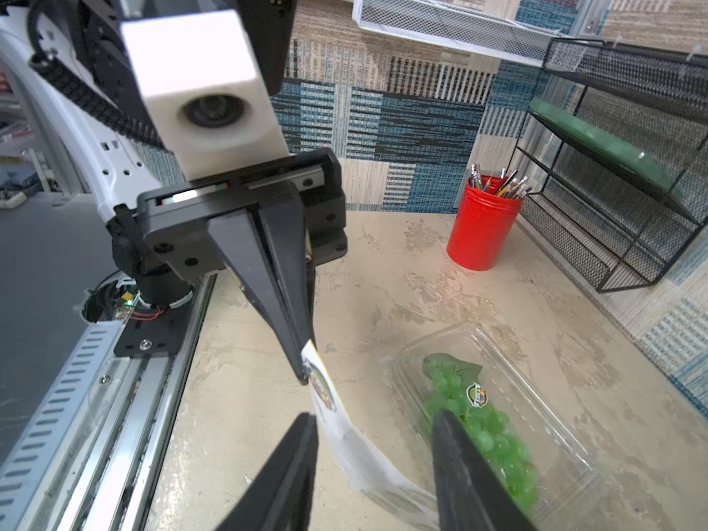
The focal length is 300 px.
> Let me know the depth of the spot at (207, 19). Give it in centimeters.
Estimated at 9.7 centimeters.
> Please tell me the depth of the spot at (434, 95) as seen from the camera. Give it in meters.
Its depth is about 0.653 meters.
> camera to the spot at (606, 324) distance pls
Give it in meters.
That's 0.527 meters.
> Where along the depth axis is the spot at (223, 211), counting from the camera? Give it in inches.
Around 6.2 inches.
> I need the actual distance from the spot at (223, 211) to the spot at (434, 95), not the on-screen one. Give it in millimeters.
Roughly 644 millimeters in a straight line.
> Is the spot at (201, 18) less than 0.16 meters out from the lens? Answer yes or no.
Yes
